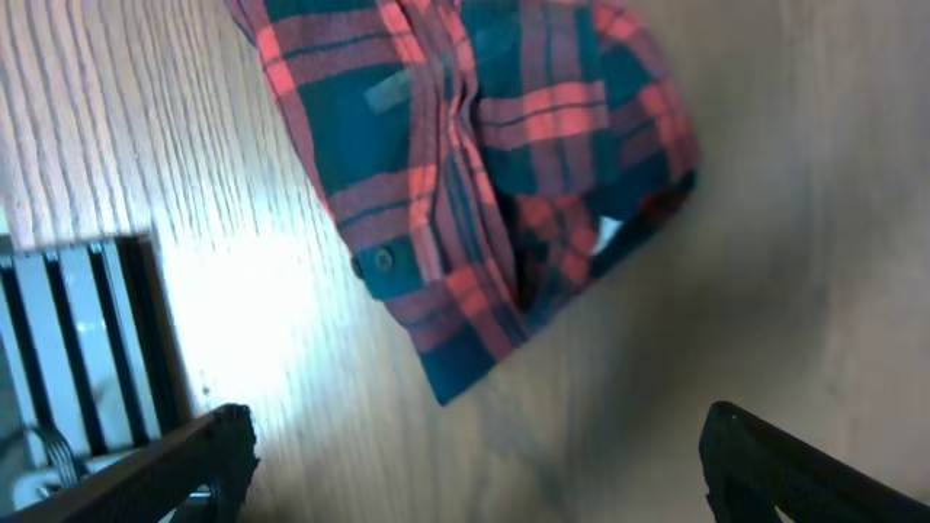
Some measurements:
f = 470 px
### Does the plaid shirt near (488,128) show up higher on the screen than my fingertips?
Yes.

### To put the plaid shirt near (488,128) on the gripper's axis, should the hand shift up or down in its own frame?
Up.

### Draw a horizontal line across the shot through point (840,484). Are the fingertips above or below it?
Above.

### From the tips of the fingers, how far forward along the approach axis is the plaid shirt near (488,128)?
0.152 m.

